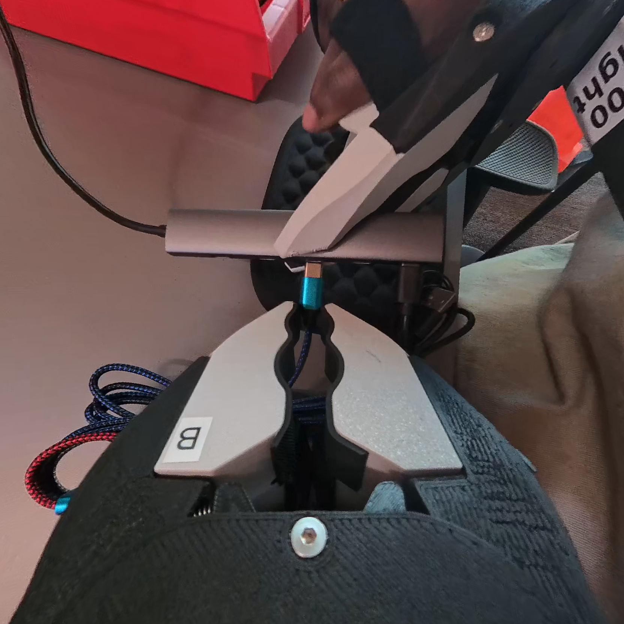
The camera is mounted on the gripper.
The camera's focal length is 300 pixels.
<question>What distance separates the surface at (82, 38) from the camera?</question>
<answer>0.260 meters</answer>
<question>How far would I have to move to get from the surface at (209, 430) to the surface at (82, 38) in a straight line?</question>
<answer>0.352 meters</answer>
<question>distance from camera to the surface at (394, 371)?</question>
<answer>0.088 meters</answer>
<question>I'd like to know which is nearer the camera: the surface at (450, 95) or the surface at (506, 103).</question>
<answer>the surface at (450, 95)</answer>
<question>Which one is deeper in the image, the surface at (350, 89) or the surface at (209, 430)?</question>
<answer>the surface at (350, 89)</answer>
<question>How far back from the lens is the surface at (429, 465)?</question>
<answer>0.062 meters</answer>
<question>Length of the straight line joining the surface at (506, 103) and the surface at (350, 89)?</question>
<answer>0.059 meters</answer>
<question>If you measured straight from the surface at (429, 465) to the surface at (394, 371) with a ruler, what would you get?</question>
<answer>0.030 meters</answer>
